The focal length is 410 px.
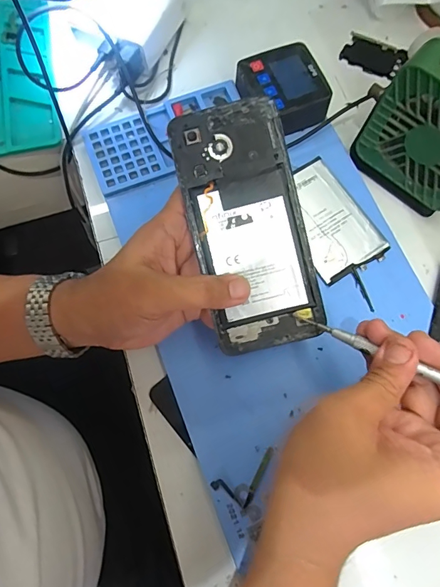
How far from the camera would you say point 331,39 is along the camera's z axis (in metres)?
0.426

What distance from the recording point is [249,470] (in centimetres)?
29.9

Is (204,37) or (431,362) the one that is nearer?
(431,362)

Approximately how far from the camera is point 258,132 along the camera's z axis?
0.927ft

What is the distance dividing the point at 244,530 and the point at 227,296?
165mm

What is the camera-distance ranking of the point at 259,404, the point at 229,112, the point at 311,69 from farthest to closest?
the point at 311,69 > the point at 259,404 > the point at 229,112

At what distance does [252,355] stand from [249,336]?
38 millimetres

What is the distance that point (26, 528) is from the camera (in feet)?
0.983

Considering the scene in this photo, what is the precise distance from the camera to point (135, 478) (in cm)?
47.4

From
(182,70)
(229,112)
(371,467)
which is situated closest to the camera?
(371,467)

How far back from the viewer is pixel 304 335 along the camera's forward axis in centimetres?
28.9

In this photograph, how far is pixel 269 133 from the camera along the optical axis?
0.282m

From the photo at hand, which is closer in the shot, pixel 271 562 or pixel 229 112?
pixel 271 562

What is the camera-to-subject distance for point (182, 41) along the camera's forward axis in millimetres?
418

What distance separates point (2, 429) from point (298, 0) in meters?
0.510

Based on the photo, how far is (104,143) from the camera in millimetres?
372

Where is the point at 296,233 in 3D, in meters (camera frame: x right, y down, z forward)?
(0.053, -0.042, 0.285)

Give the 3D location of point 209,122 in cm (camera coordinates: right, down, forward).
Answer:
(-0.7, -11.7, 28.1)

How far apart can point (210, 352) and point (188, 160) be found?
0.144 metres

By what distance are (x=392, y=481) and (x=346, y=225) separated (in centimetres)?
21.6

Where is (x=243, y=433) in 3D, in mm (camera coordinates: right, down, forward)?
(18, 104, 308)

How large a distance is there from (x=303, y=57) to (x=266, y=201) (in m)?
0.179

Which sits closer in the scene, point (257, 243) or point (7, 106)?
point (257, 243)
